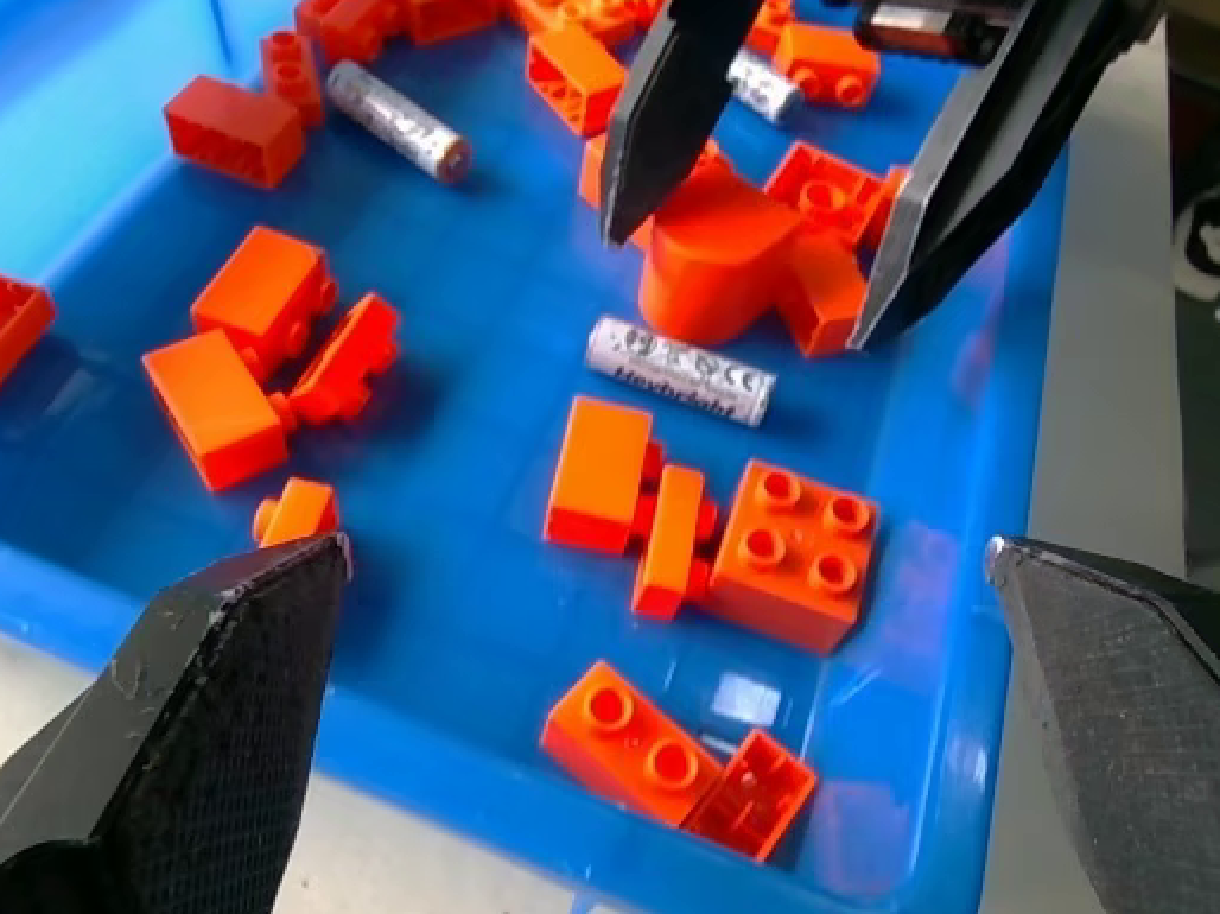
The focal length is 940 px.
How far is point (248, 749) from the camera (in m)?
0.073
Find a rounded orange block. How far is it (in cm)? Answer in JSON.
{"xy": [720, 243], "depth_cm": 21.5}
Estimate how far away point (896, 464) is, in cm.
21.7
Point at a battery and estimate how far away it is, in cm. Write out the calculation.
Position in the image: (630, 354)
Edges: (590, 340), (767, 402)
Apparent span = √((767 − 590)² + (402 − 340)²) = 188 px
Physical span ≈ 4.3 cm
Distance = focal length × physical span / apparent span = 940 × 4.3 / 188 = 21.5 cm
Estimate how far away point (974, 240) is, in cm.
17.0
